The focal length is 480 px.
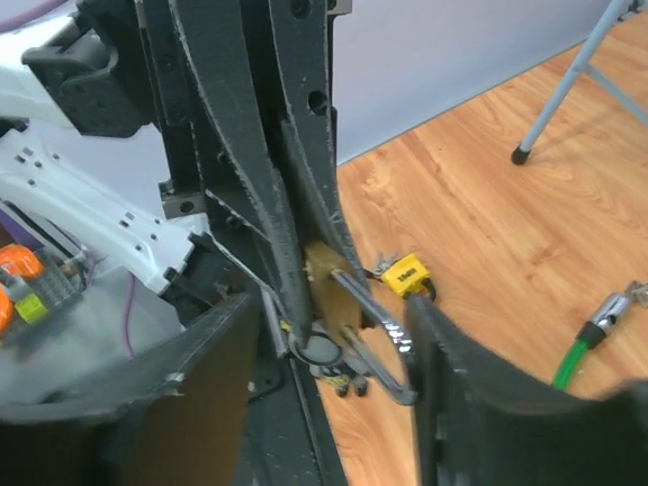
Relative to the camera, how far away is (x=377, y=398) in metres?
0.485

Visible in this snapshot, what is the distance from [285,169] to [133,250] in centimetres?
35.4

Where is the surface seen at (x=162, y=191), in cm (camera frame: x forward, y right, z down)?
(21.4, -7.0, -2.2)

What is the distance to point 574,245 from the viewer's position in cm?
51.4

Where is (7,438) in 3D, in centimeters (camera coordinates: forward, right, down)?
(4.6, -3.0, 1.8)

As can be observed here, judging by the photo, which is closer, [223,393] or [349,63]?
[223,393]

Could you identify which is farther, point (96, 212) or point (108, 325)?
point (108, 325)

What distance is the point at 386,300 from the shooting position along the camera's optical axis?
55.9 cm

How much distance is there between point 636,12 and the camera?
0.773 metres

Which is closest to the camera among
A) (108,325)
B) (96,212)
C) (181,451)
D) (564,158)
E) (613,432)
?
(613,432)

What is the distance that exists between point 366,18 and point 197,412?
72.2 cm

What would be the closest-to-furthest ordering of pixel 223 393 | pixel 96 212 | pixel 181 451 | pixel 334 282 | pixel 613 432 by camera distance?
pixel 613 432
pixel 181 451
pixel 223 393
pixel 334 282
pixel 96 212

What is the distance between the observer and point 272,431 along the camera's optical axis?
19.80 inches

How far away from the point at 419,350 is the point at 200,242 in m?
0.431

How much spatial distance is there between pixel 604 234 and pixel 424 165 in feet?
0.861

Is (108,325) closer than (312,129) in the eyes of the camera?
No

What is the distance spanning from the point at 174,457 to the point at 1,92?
349 millimetres

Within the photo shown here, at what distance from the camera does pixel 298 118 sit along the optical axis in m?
0.168

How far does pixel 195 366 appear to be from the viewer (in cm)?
9.1

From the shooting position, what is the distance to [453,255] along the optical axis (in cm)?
56.6

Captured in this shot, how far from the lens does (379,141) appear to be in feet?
2.772

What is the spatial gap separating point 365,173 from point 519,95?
26.0 centimetres

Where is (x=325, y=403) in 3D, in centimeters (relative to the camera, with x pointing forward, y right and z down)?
(50.4, 0.2, 16.8)
